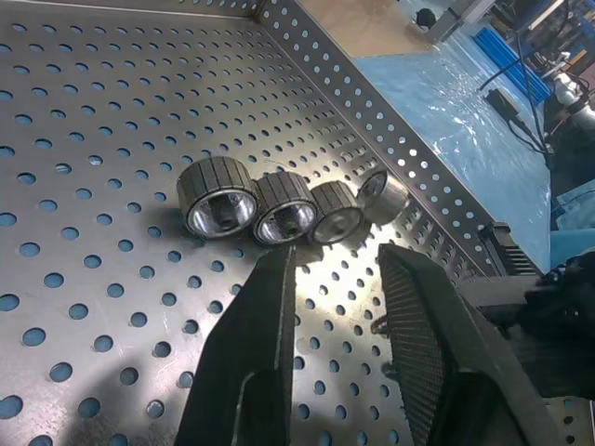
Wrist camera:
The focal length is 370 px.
1. Between the spot at pixel (512, 205) and the spot at pixel (271, 166), which is further from where the shot was taken?
A) the spot at pixel (512, 205)
B) the spot at pixel (271, 166)
A) the spot at pixel (512, 205)
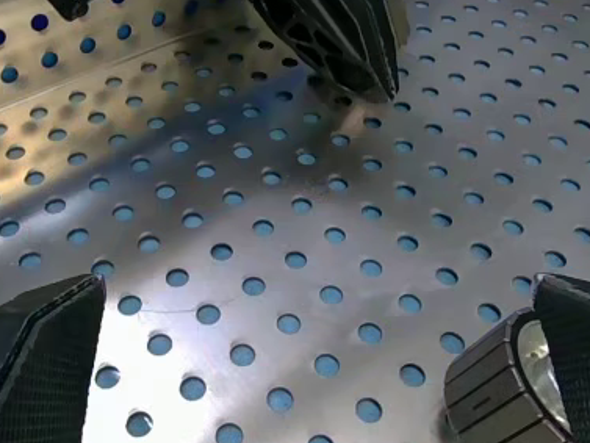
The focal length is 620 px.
2. Between the spot at pixel (43, 381) and the spot at pixel (266, 387), which is further from where the shot was taken?
A) the spot at pixel (266, 387)
B) the spot at pixel (43, 381)
A) the spot at pixel (266, 387)
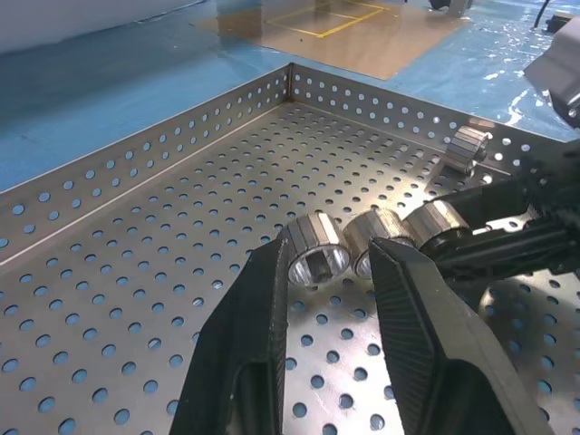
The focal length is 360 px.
3. Between the spot at pixel (71, 215) and the spot at pixel (530, 363), which is further from where the shot was taken?
A) the spot at pixel (71, 215)
B) the spot at pixel (530, 363)
A) the spot at pixel (71, 215)
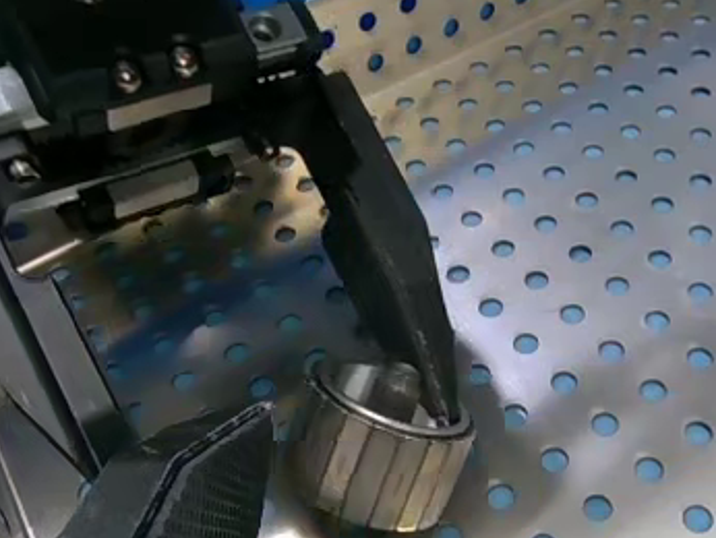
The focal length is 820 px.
4. Between the spot at pixel (270, 439) and the spot at pixel (145, 255), which is further from where the shot was taken?
A) the spot at pixel (270, 439)
B) the spot at pixel (145, 255)
B) the spot at pixel (145, 255)
